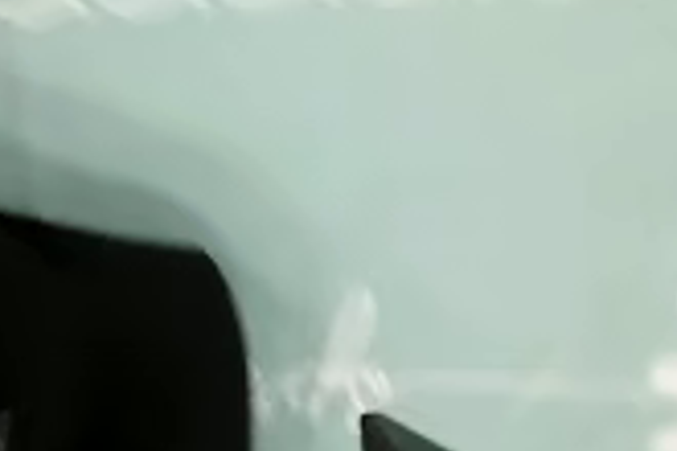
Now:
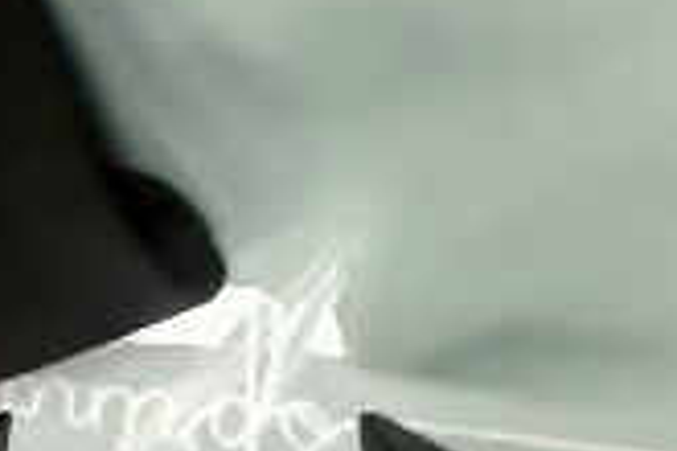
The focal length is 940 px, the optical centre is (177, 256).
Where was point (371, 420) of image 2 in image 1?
on the gripper
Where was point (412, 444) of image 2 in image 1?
on the gripper
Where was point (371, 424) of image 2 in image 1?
on the gripper
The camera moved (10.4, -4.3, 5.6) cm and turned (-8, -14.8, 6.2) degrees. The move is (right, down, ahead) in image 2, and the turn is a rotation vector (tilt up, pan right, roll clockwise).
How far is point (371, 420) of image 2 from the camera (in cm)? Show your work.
Match in image 1: it moves with the camera, so can't triangulate
Depth ≈ 19.0 cm
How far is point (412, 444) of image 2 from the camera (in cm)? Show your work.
Match in image 1: it moves with the camera, so can't triangulate
Depth ≈ 17.5 cm
